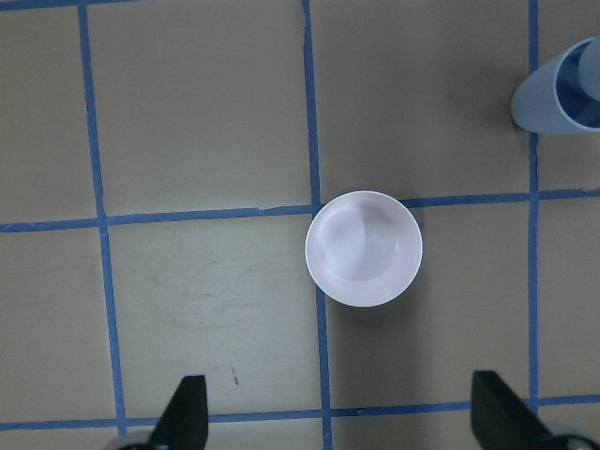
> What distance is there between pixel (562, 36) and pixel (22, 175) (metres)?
~0.607 metres.
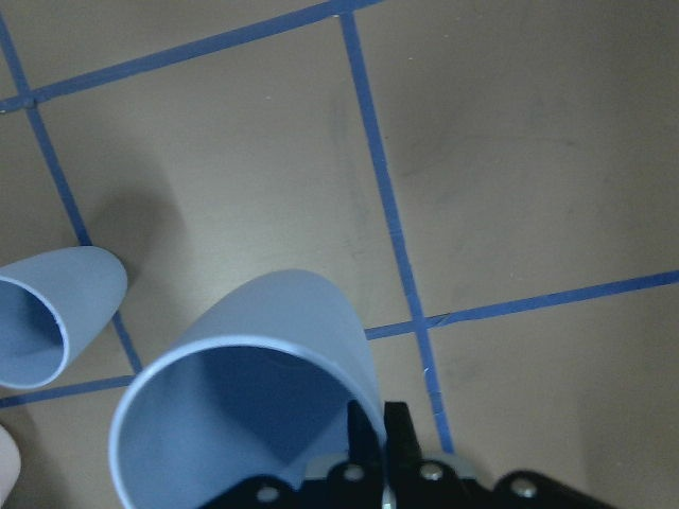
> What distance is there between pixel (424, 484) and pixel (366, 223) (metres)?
~0.267 metres.
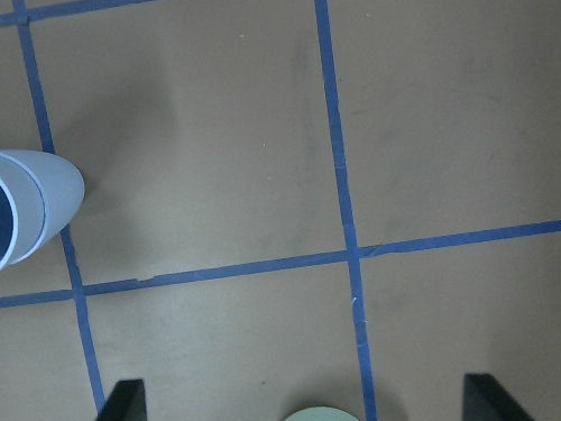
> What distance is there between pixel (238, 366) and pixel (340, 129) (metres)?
~0.228 metres.
